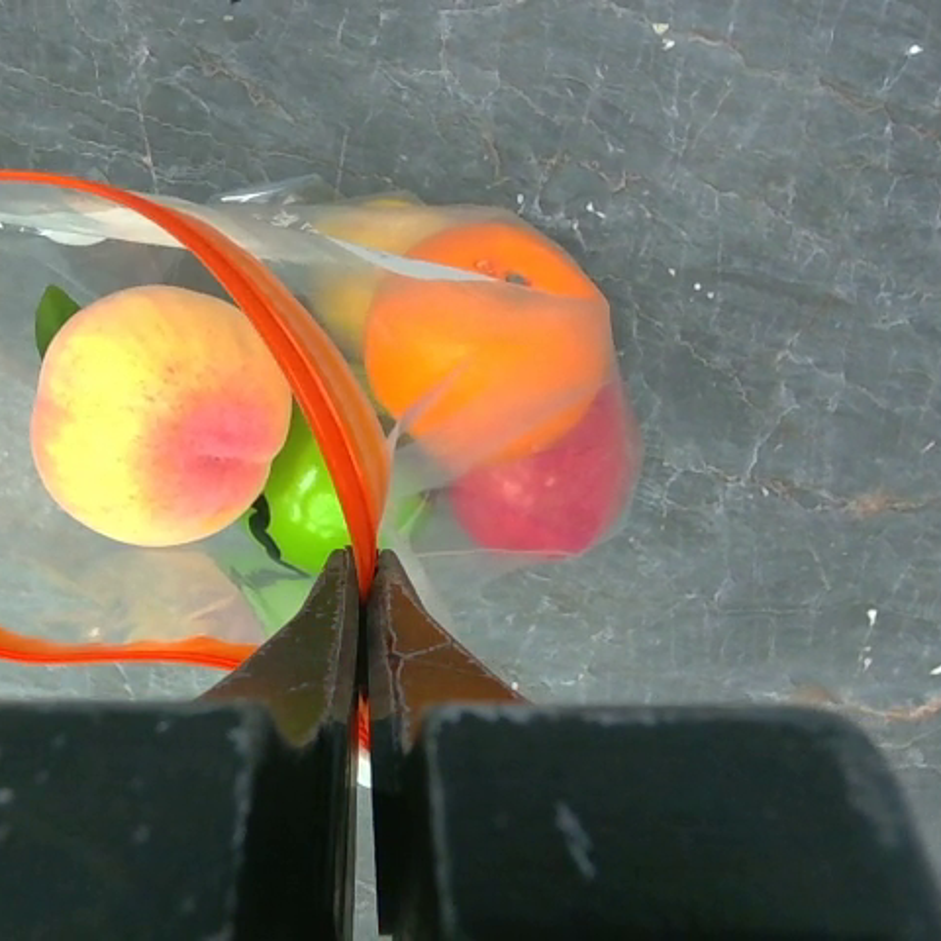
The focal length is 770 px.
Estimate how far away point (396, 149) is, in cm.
33.4
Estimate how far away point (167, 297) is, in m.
0.231
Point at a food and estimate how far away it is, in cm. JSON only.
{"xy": [163, 400], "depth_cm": 22.0}
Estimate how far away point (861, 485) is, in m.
0.360
